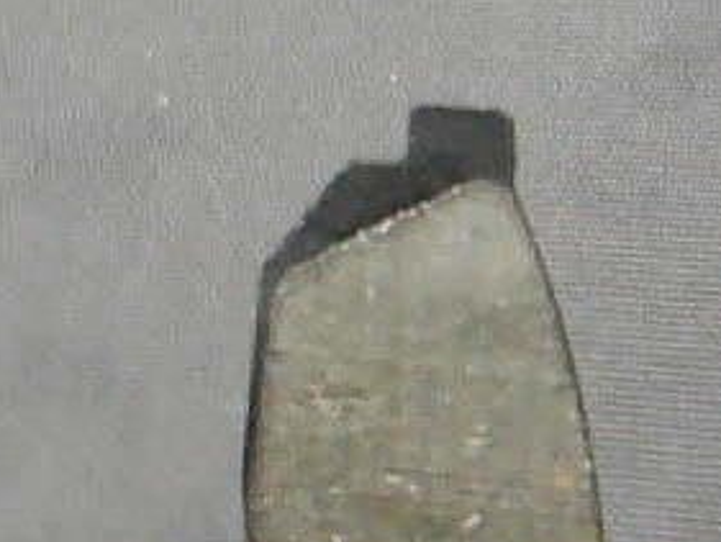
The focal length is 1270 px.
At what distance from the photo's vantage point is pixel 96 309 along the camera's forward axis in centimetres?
37.1

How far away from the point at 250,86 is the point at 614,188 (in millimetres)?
119

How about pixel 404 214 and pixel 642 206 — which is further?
pixel 642 206

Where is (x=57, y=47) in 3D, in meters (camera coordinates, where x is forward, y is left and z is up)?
(0.421, 0.097, 0.072)

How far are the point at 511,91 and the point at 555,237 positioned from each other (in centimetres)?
5.3

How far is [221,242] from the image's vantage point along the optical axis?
374 mm

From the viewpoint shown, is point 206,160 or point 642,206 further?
point 206,160

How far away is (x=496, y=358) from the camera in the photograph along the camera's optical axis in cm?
11.5

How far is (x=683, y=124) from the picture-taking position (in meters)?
0.367

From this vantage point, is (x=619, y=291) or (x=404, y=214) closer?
(x=404, y=214)

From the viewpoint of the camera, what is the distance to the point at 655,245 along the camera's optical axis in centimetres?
35.0

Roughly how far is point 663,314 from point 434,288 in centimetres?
23.6

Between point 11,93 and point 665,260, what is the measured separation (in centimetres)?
21.3

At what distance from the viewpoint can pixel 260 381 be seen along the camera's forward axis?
120 millimetres

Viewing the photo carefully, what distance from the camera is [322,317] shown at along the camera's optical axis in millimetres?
116

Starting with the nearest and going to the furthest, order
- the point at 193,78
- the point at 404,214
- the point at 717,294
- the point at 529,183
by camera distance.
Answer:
the point at 404,214, the point at 717,294, the point at 529,183, the point at 193,78

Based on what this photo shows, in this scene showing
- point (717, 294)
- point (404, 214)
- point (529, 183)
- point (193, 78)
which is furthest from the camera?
point (193, 78)

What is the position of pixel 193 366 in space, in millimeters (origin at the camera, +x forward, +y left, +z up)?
(356, 46, -27)

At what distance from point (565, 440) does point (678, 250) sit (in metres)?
0.243

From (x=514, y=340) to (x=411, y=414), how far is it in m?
0.012

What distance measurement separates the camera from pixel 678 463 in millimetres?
319

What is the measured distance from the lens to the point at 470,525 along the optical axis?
116 millimetres

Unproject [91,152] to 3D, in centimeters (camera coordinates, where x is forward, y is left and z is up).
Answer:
(39.8, 8.2, 3.6)
